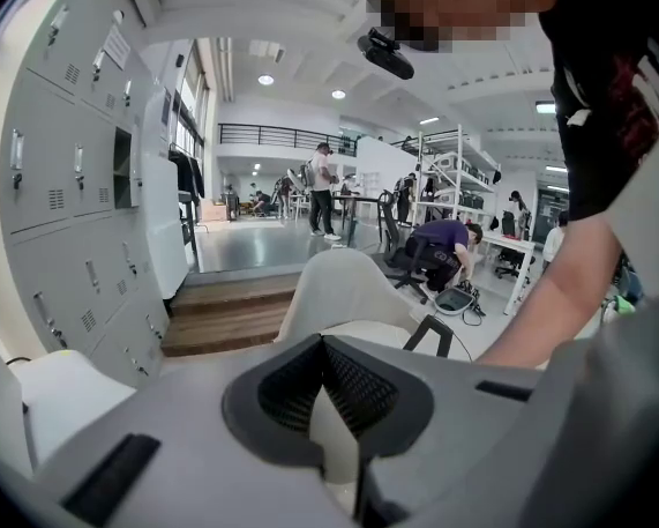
the spot at pixel (441,165) depth value (centimeters):
176
dist the spot at pixel (191,166) to the spot at pixel (452,198) (centimeters):
365
the spot at pixel (227,306) z-depth (centimeters):
122
